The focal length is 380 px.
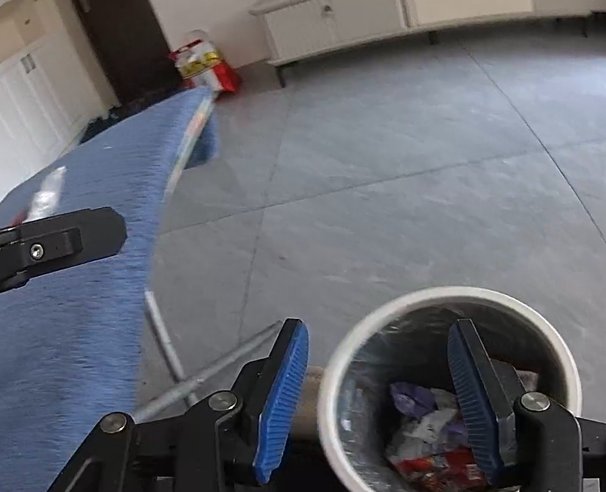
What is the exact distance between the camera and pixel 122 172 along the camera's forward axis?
1.211 ft

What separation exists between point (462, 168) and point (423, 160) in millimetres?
115

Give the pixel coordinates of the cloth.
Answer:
(42, 197)

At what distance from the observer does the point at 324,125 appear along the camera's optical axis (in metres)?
1.25

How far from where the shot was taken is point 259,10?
1.39 m

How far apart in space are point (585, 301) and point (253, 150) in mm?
1117

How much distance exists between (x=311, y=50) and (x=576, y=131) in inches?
45.34

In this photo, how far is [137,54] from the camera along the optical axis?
2.38 m

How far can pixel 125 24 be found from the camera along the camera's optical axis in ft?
7.28

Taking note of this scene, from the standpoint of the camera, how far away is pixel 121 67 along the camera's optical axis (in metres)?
2.47

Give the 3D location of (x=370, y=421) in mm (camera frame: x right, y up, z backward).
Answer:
(69, -200, -391)

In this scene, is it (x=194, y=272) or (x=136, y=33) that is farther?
(x=136, y=33)

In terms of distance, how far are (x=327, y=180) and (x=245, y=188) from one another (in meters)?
0.27

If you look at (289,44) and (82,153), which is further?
(289,44)

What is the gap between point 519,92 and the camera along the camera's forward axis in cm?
103.7

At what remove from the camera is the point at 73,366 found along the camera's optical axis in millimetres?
203

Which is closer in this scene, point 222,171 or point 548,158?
point 548,158

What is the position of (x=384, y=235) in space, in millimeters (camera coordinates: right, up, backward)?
(180, 23, -821)
